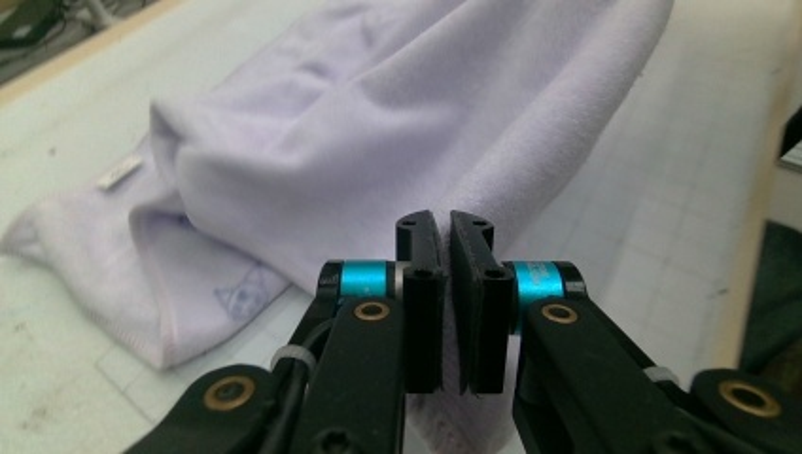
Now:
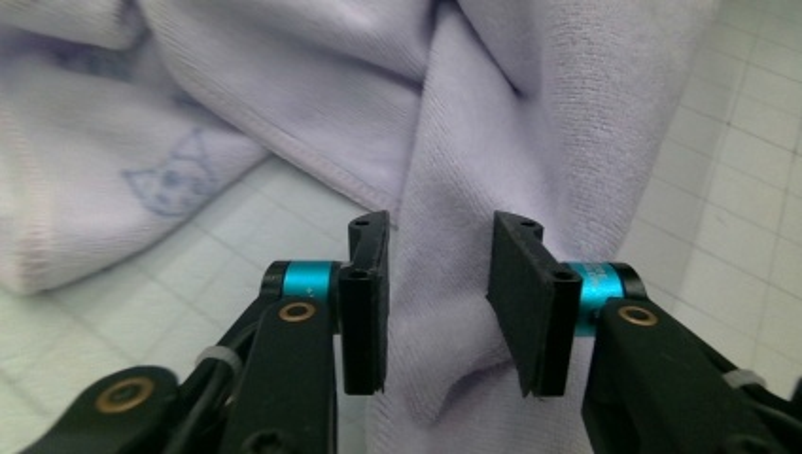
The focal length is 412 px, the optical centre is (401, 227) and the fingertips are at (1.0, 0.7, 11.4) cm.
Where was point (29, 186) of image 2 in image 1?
[161, 299]
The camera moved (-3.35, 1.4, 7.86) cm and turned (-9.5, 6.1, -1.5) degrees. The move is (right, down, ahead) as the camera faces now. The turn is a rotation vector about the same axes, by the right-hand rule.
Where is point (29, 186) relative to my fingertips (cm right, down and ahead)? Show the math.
Same point in image 1: (161, 299)
Lens distortion: small
Corrected for the turn = (161, 299) rotated by (9.5, -6.1, 1.5) degrees = (101, 225)
Parallax in x = 101 - 29 = 72 px
Pixels from centre = 101 - 401 = -300 px
Depth = (focal length × move right - pixels from centre × move ahead) / parallax = (412 × (-3.35) - (-300) × 7.86) / 72 = (-1380.2 - (-2358)) / 72 = 977.8 / 72 = 13.6 cm
Right of the camera = (x - centre x) × depth / focal length = (29 - 401) × 13.6 / 412 = -12.3 cm
Down from the camera = (y - centre y) × depth / focal length = (186 - 227) × 13.6 / 412 = -1.4 cm
From the fingertips = (right, down, depth) - fingertips = (-12.3, -1.4, 13.6) - (1.0, 0.7, 11.4) = (-13.3, -2.1, 2.2) cm
Is that point where the fingertips would close? no
